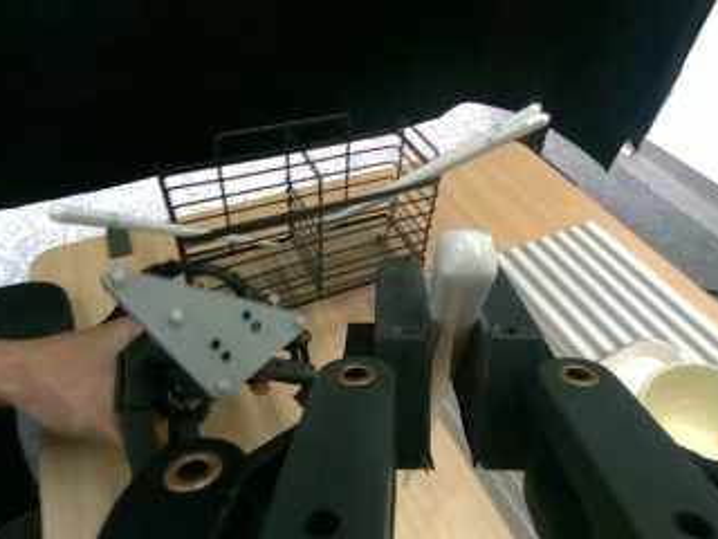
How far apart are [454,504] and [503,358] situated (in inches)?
11.79

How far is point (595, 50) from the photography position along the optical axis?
131.6cm

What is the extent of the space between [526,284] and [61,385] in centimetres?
39.0

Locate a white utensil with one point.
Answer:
(458, 279)

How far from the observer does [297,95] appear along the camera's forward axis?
1305 millimetres

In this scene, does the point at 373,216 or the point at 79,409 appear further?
the point at 373,216

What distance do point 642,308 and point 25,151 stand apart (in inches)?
49.83

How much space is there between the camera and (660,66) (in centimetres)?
120.8

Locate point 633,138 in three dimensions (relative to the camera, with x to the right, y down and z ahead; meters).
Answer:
(1.034, -0.493, 1.755)

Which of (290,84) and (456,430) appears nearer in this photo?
(456,430)

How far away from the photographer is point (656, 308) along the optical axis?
46.1 cm

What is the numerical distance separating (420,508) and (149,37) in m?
1.098

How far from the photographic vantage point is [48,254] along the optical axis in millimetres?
487

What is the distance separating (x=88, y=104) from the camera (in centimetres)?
111.3

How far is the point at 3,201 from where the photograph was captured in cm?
120.8

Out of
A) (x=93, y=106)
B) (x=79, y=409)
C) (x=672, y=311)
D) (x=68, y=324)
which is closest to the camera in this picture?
(x=79, y=409)

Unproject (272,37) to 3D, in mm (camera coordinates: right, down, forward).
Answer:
(-202, -551, 1167)

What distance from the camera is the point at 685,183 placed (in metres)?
1.648
